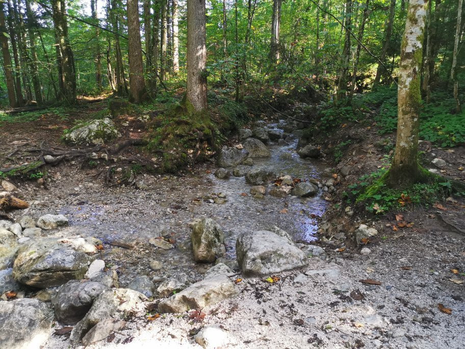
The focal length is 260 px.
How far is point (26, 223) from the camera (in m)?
5.078
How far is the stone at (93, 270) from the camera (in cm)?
399.0
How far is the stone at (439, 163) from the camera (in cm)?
603.9
